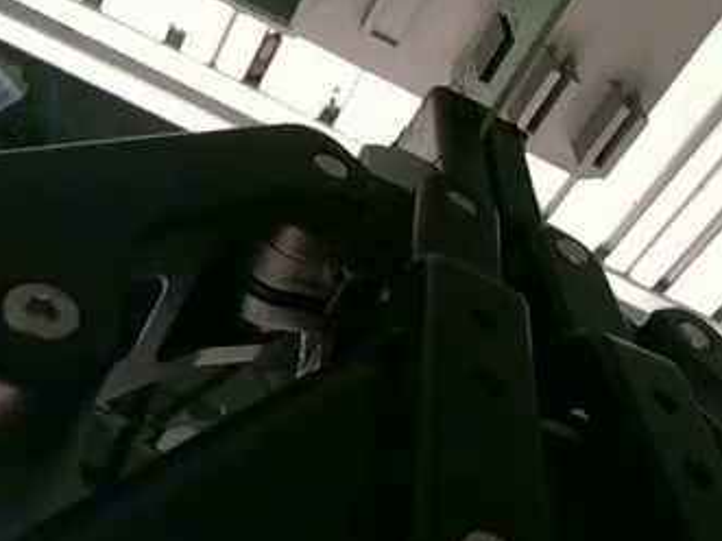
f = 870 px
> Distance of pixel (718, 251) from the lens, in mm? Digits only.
443
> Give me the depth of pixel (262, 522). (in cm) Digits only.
6.9
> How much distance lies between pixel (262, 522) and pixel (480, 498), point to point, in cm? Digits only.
1.7
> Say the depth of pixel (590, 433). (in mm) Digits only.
95
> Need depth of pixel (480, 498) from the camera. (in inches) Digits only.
2.8
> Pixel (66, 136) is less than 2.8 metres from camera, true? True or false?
True
